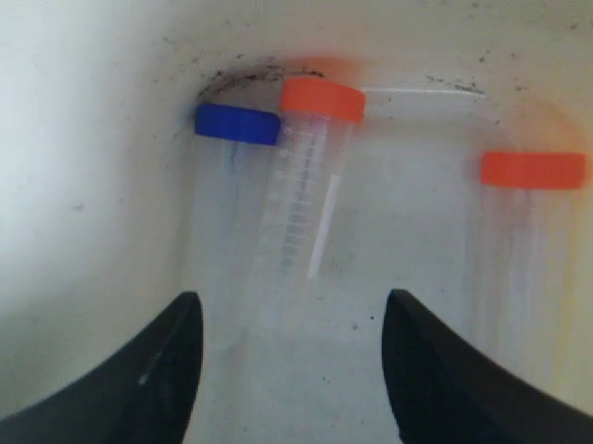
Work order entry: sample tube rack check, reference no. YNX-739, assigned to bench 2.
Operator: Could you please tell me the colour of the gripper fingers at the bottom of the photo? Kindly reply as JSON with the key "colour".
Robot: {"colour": "black"}
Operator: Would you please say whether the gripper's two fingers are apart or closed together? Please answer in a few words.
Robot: They are apart
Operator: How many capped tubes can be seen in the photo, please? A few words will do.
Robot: Three tubes
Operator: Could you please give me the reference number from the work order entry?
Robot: YNX-739
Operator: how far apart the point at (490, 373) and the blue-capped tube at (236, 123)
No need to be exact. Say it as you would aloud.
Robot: One hundred thirty-two millimetres.
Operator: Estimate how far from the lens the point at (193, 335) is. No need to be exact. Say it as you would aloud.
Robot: One hundred six millimetres.
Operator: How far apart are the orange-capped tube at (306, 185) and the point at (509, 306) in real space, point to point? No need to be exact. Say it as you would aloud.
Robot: One hundred millimetres.
